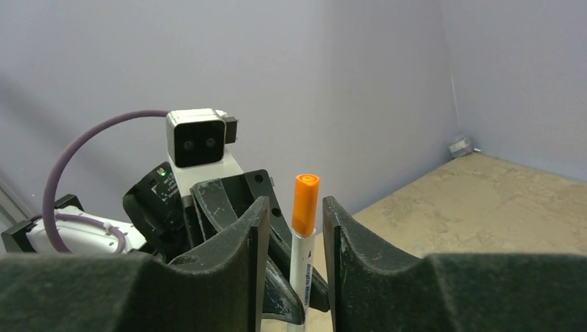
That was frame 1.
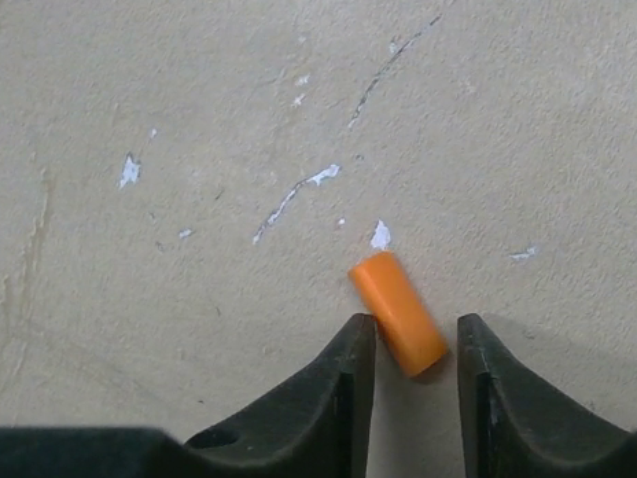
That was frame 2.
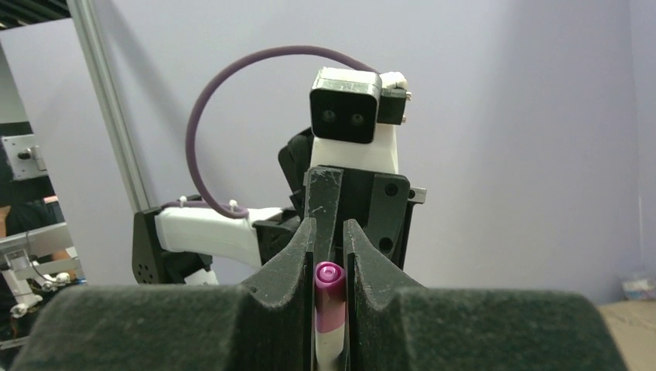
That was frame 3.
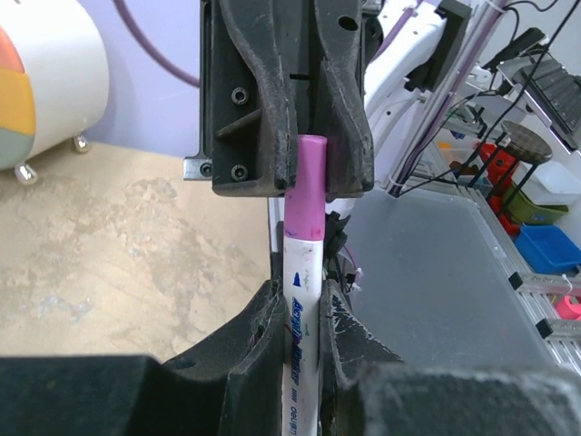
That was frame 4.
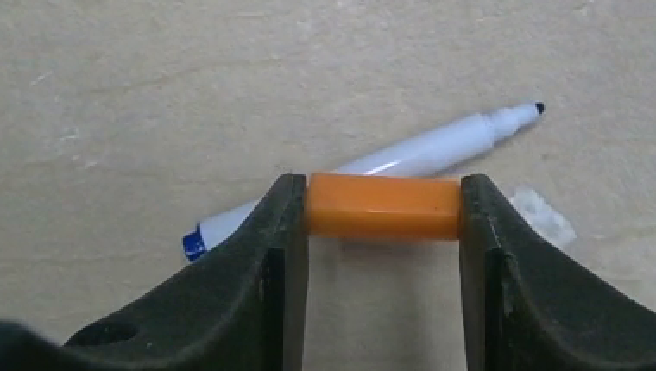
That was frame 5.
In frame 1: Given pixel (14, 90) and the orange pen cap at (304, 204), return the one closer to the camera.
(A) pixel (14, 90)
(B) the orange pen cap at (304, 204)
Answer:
(B) the orange pen cap at (304, 204)
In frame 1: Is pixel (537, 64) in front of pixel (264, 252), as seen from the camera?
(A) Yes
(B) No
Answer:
(B) No
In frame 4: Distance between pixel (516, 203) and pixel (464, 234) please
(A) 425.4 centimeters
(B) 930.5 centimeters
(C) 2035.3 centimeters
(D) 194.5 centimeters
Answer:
(D) 194.5 centimeters
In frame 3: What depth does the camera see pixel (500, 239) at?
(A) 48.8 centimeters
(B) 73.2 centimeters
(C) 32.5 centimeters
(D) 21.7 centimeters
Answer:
(B) 73.2 centimeters
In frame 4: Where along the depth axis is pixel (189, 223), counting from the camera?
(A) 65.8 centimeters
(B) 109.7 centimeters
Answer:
(A) 65.8 centimeters
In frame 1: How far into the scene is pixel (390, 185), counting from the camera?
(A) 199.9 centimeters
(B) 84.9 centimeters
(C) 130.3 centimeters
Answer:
(B) 84.9 centimeters
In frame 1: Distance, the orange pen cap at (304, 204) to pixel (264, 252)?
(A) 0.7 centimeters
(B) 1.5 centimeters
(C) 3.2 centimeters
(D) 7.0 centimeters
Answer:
(C) 3.2 centimeters
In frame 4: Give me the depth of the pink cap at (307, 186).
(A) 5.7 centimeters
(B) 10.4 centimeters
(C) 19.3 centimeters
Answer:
(B) 10.4 centimeters
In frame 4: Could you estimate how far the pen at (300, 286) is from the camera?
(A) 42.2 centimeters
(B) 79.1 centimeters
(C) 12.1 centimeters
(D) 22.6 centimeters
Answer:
(C) 12.1 centimeters
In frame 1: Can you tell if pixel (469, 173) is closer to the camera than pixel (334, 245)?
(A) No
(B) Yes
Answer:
(A) No
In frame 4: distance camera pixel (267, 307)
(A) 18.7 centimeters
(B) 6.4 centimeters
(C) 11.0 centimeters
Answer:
(C) 11.0 centimeters
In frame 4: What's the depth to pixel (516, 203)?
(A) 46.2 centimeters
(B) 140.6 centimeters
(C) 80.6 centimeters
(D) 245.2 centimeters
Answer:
(D) 245.2 centimeters
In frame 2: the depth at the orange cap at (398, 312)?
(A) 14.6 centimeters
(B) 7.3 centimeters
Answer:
(A) 14.6 centimeters
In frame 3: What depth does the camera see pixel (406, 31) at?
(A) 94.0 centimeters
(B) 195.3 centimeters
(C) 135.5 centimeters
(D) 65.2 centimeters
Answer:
(D) 65.2 centimeters
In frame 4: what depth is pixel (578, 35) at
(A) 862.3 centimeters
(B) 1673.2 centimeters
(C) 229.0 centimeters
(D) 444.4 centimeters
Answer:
(C) 229.0 centimeters
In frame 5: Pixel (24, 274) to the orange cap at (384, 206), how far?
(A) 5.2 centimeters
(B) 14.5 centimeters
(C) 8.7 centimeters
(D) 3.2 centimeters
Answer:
(C) 8.7 centimeters
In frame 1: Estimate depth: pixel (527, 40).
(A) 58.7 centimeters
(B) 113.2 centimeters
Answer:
(A) 58.7 centimeters
